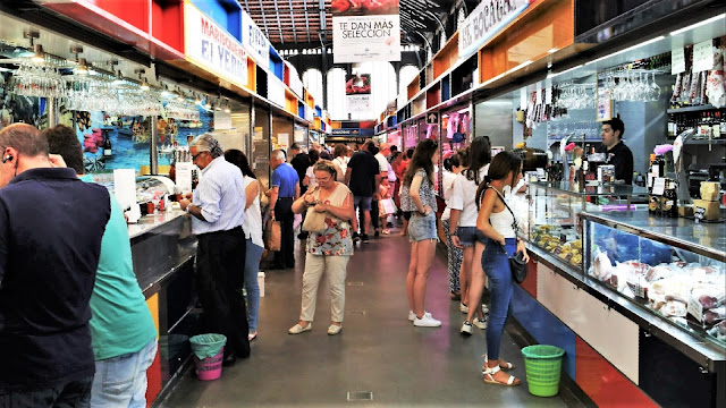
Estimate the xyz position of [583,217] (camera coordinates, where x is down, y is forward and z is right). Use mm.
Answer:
(85, 4652, 1439)

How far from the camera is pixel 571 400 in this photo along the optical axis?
14.7 feet

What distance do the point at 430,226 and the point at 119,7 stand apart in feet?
10.9

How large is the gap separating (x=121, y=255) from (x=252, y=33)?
21.3 ft

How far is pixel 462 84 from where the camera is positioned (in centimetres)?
961

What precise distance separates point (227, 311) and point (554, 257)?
2450mm

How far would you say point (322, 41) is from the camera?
3334cm

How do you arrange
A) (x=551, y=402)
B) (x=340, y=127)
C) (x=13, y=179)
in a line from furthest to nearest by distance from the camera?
(x=340, y=127) > (x=551, y=402) > (x=13, y=179)

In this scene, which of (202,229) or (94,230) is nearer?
(94,230)

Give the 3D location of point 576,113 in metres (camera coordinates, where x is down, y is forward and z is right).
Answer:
(-1.22, 9.66, 2.90)

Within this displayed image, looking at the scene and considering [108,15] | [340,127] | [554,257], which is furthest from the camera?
[340,127]

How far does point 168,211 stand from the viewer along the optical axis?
555 cm

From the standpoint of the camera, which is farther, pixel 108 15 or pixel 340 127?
pixel 340 127

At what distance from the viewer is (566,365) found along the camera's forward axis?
4703mm

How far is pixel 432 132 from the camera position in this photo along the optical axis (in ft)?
42.0

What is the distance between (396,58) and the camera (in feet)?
33.5

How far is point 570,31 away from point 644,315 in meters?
2.01

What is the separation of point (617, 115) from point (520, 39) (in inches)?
173

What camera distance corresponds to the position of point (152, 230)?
452cm

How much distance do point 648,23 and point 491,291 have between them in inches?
78.1

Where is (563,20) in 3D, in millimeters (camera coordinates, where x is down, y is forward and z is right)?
(-1248, 4859, 1364)

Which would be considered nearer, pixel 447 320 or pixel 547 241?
pixel 547 241

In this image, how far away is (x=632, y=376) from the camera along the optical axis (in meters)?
3.62
